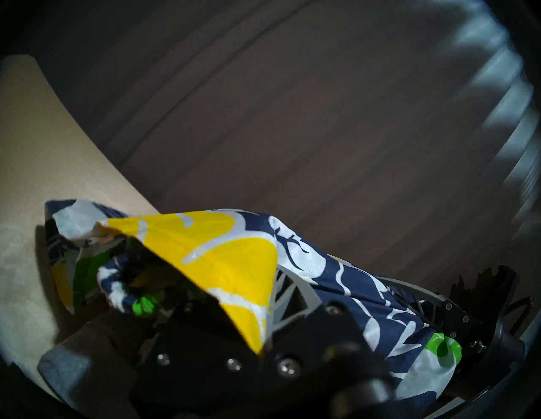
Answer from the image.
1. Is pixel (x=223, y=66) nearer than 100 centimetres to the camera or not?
Yep.
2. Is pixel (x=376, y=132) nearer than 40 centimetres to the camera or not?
Nope.
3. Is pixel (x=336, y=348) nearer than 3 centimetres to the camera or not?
Nope.
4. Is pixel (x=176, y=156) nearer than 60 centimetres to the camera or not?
Nope.
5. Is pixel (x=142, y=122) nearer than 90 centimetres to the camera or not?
Yep.
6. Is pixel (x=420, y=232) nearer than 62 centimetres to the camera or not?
Nope.
